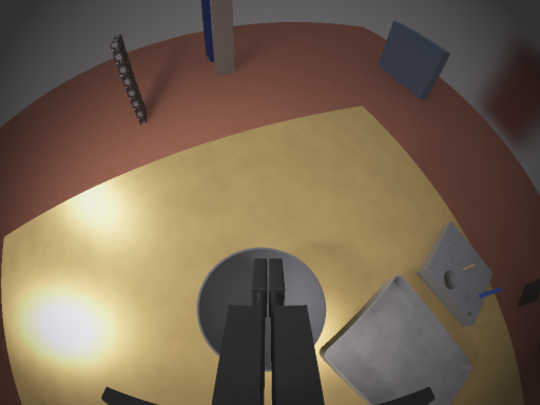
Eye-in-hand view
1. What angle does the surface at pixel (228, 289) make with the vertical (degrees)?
45
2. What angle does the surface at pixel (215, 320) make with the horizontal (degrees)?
55
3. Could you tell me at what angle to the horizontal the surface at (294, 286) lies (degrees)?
49
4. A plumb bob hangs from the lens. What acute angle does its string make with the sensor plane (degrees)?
60
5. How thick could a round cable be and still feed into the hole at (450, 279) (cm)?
3.9
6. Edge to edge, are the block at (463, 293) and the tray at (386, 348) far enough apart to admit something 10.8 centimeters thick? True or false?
false
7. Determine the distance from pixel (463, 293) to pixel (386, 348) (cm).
19.7
